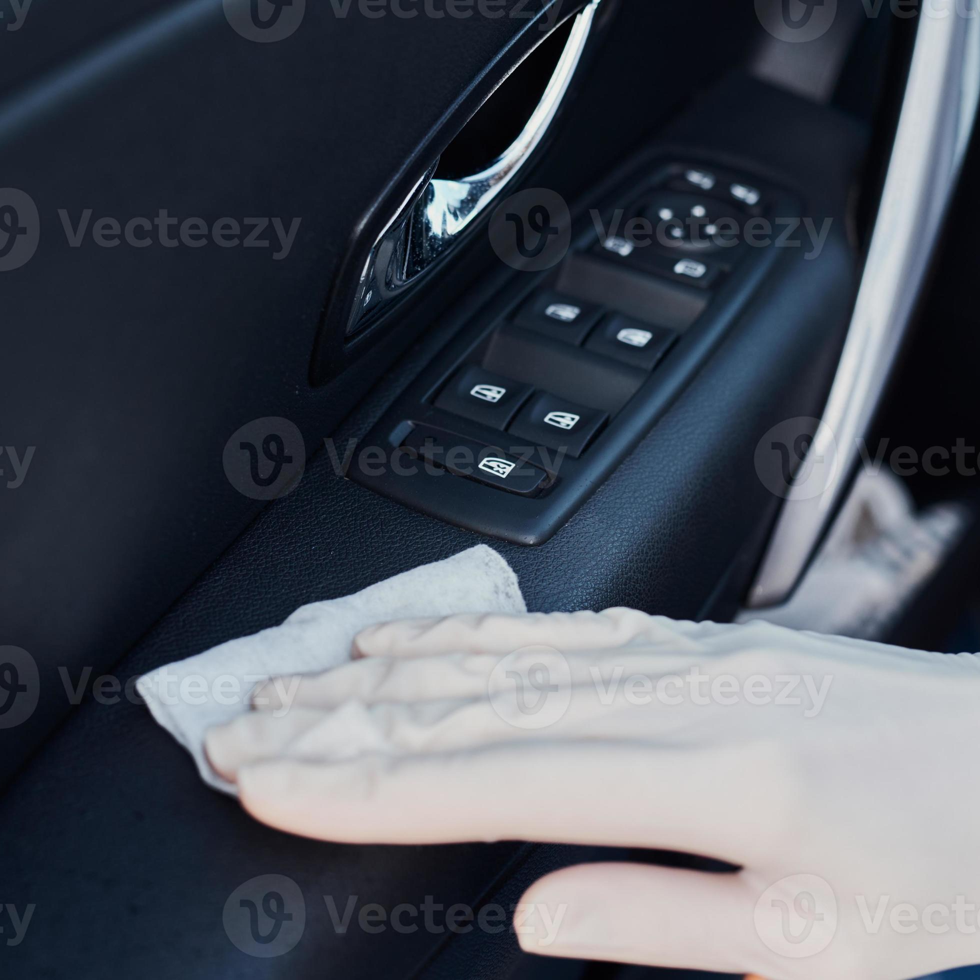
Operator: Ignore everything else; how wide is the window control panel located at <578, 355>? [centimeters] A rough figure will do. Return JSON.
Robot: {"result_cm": 6}
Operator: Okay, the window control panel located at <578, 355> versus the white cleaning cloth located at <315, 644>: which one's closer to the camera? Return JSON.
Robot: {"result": "white cleaning cloth"}
